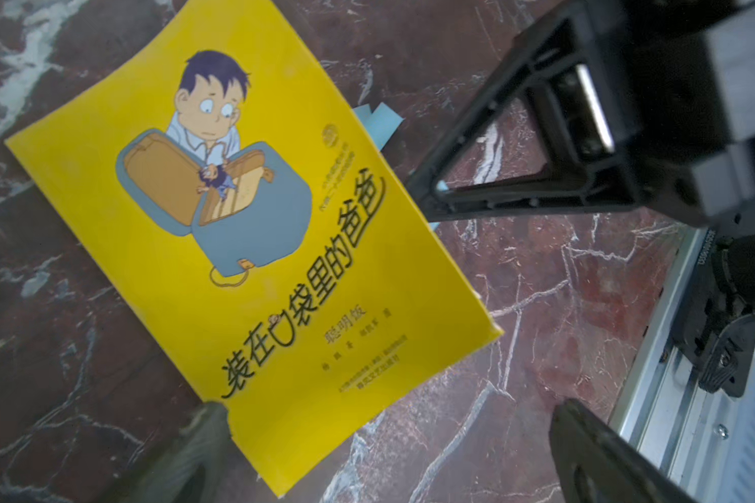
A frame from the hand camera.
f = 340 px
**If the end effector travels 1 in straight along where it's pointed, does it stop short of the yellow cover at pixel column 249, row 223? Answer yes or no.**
Yes

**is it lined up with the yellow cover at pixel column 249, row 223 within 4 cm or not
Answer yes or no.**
No

